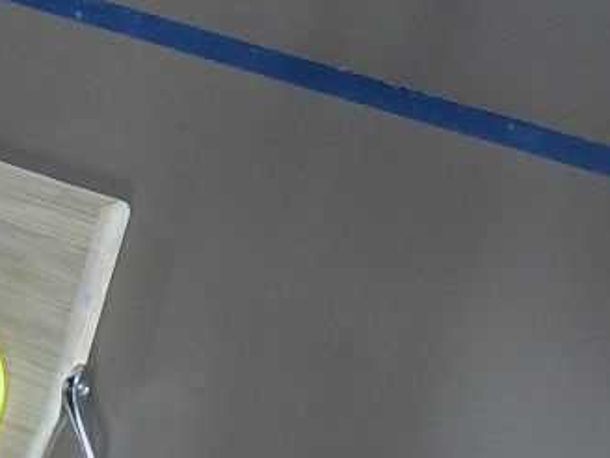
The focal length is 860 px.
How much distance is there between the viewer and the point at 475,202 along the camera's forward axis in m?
0.30

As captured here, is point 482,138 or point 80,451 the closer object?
point 482,138

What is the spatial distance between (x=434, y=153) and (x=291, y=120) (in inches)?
2.07

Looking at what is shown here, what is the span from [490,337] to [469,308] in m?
0.01

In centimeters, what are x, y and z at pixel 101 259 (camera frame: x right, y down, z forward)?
(-7.2, 1.1, 30.9)

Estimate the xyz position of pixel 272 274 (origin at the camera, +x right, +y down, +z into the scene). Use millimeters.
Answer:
(-12, 16, 312)

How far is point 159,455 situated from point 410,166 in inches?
5.56

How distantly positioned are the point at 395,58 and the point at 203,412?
0.478 ft

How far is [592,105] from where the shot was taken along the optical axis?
0.29 metres

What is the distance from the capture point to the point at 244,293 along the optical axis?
314 mm

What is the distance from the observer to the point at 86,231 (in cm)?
30.7

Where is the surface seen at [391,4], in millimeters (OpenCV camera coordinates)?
(30, -79, 300)

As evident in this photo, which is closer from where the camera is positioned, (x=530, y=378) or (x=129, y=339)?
(x=530, y=378)

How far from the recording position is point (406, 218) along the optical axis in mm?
303

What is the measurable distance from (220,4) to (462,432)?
0.576 ft

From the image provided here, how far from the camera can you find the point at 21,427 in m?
0.31

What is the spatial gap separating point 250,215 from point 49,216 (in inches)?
2.78

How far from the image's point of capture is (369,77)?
30.2 centimetres

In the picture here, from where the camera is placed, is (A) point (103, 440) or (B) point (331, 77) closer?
(B) point (331, 77)

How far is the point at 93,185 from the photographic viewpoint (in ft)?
1.05

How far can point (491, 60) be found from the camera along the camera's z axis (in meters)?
0.29
